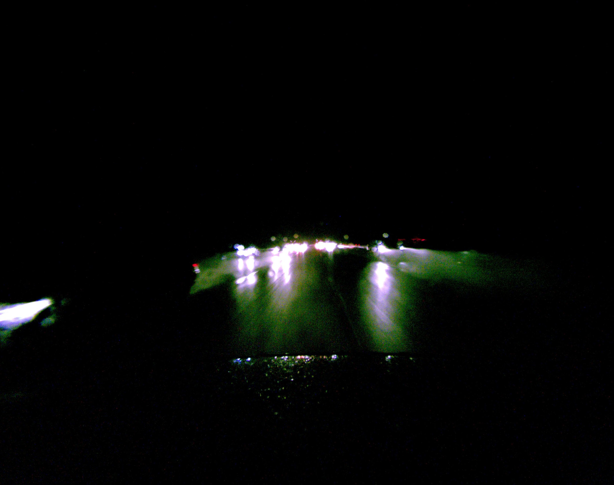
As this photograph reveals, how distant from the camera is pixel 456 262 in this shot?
1425 cm

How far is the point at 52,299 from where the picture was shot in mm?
3514

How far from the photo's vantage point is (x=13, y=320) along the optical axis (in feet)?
10.3

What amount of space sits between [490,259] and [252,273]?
1316 cm

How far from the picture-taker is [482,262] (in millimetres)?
12120

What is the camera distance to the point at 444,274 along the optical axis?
33.0 feet

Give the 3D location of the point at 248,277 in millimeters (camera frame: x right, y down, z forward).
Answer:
(-3066, 1680, 11032)

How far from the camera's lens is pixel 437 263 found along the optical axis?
14.1 metres

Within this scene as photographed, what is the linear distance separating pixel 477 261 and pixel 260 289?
12586 mm

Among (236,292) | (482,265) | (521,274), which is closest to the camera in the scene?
(236,292)

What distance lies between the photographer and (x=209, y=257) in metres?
31.6

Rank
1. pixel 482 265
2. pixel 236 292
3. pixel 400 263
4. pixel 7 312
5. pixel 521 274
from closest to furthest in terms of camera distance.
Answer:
pixel 7 312
pixel 236 292
pixel 521 274
pixel 482 265
pixel 400 263

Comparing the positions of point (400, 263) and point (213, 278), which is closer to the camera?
point (213, 278)

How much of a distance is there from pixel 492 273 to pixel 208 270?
16131mm

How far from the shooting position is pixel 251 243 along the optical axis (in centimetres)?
6474

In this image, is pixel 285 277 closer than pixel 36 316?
No

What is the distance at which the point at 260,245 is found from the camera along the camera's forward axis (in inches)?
2904

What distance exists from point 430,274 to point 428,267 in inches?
109

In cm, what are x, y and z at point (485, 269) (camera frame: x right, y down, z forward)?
(930, 128, 1133)

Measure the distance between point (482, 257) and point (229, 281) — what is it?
13.8m

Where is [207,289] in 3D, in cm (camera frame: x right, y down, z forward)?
(-385, 169, 823)

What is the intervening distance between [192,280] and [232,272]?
597cm

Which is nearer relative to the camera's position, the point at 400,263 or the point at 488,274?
the point at 488,274
